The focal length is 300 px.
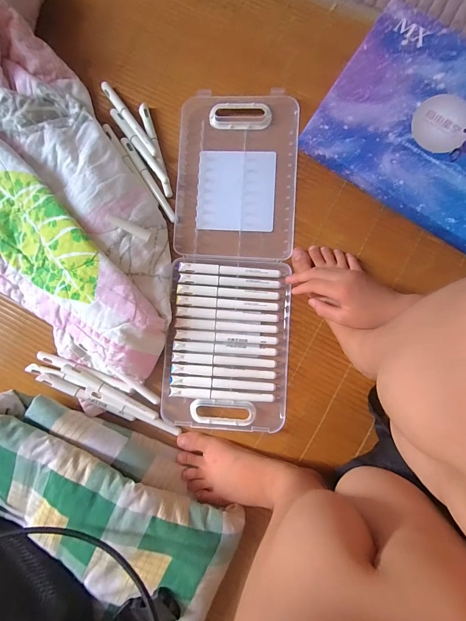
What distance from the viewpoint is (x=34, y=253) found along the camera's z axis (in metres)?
0.367

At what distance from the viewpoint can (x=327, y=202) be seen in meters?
0.394

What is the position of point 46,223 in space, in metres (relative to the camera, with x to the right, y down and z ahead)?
(-0.221, -0.103, 0.350)

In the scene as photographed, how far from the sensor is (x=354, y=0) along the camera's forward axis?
1.297 feet

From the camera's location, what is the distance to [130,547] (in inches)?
12.50

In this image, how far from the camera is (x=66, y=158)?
373 mm

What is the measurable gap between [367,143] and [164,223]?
0.271 m

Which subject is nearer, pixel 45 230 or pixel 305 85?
pixel 45 230

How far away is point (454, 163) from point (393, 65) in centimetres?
13.9

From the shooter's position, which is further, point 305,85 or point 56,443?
point 305,85

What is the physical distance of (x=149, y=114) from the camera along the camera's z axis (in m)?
0.409

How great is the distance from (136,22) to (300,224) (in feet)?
1.227

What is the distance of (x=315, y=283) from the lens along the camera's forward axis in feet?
1.107

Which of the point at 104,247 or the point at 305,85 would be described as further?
the point at 305,85

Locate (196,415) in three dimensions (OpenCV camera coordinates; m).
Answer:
(-0.047, 0.135, 0.381)

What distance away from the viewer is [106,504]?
314 millimetres

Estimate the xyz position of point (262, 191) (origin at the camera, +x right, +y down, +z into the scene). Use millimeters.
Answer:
(40, -161, 401)

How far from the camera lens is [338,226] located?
0.394 meters

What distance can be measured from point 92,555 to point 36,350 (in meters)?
0.259

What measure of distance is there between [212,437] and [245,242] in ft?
0.853

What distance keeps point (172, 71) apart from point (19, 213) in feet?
0.949
